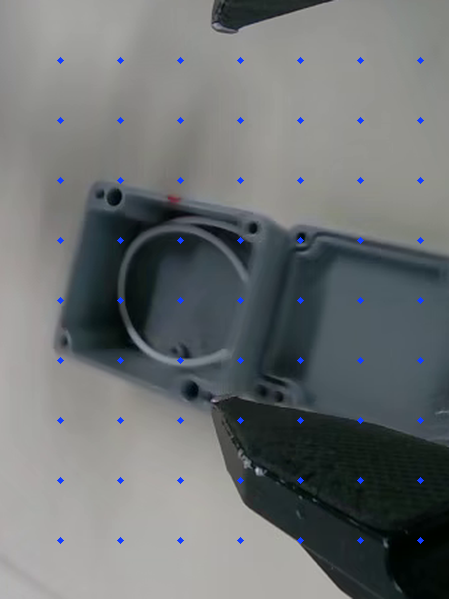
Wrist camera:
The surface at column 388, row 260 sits one hundred ninety-seven millimetres from the camera.
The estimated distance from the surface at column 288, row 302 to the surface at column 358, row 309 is twenty-eight millimetres.
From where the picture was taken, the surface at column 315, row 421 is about ninety millimetres away.
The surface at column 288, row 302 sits two hundred twelve millimetres from the camera.
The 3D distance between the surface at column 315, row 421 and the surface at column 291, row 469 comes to twenty millimetres.
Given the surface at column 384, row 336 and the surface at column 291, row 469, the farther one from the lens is the surface at column 384, row 336.
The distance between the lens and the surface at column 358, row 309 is two hundred one millimetres.
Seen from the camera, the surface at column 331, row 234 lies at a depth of two hundred one millimetres.
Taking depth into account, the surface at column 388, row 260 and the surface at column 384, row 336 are twenty-eight millimetres apart.
